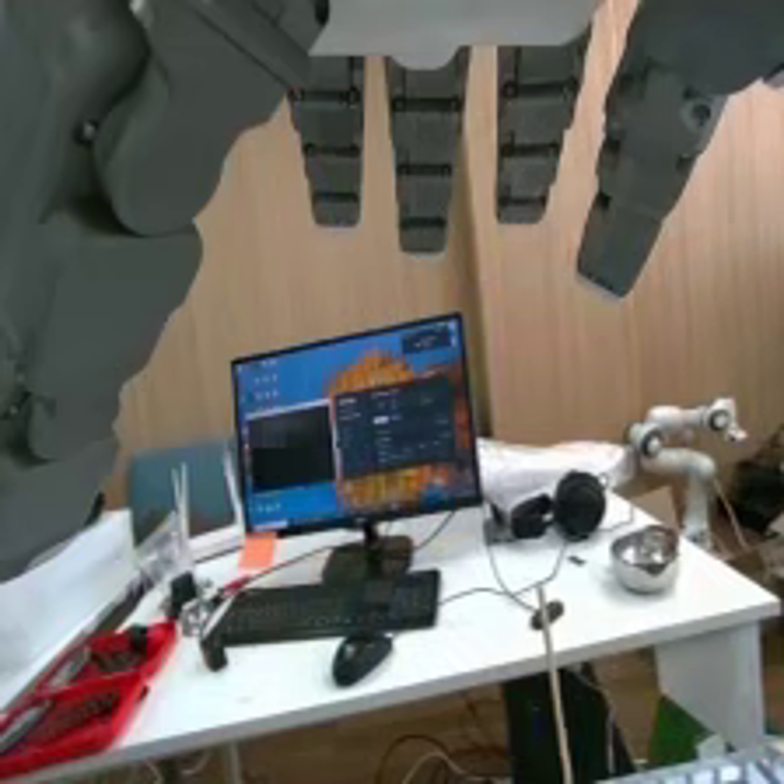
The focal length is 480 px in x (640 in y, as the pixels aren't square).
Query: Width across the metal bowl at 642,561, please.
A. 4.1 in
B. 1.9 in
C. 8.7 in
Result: A.
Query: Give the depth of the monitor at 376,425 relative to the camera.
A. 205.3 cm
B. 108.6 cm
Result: B.
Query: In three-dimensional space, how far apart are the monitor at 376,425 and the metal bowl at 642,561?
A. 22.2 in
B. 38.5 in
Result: A.
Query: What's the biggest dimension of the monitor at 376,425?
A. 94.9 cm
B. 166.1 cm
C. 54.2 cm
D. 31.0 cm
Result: C.
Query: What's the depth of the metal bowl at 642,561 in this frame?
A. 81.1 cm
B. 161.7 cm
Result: A.
